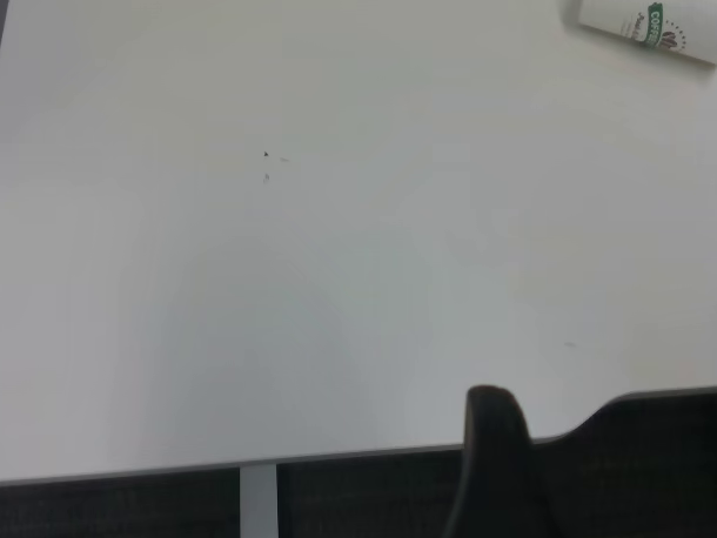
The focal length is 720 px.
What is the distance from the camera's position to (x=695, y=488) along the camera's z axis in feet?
4.357

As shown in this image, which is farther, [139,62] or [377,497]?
[377,497]

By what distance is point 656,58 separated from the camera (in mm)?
611

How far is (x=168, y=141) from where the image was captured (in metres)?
0.578

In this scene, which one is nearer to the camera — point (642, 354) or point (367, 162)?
point (642, 354)

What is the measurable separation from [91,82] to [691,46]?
0.492 meters

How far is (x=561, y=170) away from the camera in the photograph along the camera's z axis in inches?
22.27

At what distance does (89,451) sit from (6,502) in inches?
39.58

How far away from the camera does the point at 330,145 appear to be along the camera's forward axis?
577 mm

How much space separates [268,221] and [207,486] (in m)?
0.913

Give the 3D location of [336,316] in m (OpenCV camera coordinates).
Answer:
(-0.016, 0.034, 0.515)

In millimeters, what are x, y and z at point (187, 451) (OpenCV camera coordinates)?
(-112, 120, 476)

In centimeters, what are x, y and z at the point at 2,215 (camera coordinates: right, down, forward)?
(-26.7, -4.0, 55.0)

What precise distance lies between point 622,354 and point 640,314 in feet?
0.112

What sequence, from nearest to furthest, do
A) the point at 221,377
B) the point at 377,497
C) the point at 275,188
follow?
the point at 221,377 < the point at 275,188 < the point at 377,497

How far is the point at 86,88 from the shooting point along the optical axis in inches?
23.60

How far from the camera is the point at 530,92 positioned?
1.958 feet

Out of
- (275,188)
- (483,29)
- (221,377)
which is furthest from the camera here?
(483,29)

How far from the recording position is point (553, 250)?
537mm

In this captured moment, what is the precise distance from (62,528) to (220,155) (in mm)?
1005

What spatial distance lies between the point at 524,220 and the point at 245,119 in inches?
9.35

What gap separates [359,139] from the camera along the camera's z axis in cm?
57.9

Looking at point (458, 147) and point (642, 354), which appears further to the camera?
point (458, 147)
